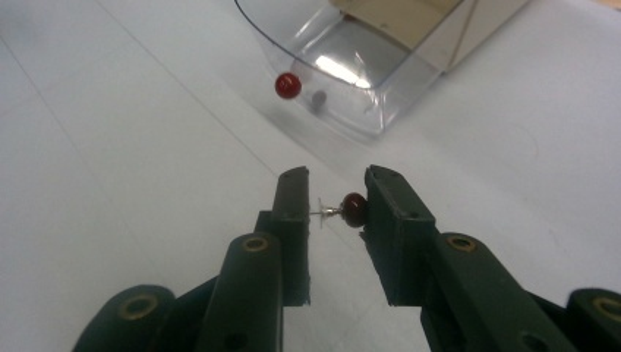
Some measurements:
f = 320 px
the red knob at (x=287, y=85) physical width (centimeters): 1.5
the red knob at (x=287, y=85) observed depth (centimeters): 19.9
